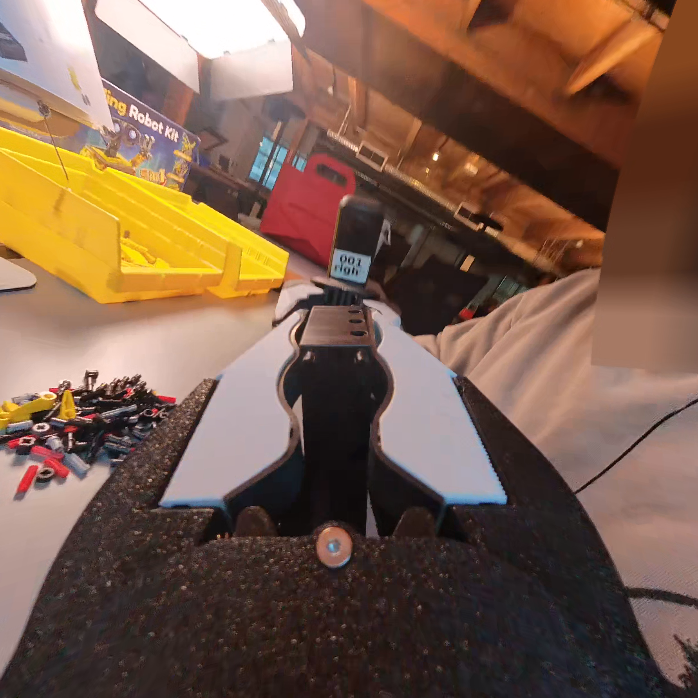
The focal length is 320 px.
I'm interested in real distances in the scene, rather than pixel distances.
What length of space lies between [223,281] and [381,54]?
14.202 feet

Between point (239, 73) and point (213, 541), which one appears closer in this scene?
point (213, 541)

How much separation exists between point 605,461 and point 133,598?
0.27 m

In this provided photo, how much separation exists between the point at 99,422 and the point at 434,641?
0.25 metres

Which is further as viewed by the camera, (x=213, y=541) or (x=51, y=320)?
(x=51, y=320)

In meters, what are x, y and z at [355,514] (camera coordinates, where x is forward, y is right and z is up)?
(0.119, 0.002, -0.062)

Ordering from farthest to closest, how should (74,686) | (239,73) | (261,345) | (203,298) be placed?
(239,73) > (203,298) > (261,345) > (74,686)

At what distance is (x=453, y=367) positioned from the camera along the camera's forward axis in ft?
1.44

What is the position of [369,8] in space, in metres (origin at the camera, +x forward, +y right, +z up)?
(3.278, 0.203, 3.553)

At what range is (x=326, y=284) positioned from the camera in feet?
0.98

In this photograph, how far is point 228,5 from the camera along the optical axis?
48.9 centimetres

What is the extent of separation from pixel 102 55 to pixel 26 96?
1.266 feet

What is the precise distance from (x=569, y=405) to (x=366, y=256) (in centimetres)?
22.2

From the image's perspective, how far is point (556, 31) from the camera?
302.3 centimetres

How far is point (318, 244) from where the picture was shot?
1.12 metres

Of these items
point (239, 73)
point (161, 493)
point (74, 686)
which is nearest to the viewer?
point (74, 686)

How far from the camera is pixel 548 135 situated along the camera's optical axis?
3545 mm

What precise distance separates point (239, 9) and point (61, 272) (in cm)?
49.5

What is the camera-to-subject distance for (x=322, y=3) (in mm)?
3331

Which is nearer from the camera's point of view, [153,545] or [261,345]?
[153,545]

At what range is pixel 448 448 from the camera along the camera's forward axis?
0.244 feet

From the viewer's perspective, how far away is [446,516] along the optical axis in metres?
0.06

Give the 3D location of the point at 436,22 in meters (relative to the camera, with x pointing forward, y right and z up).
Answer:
(3.170, 0.872, 3.282)
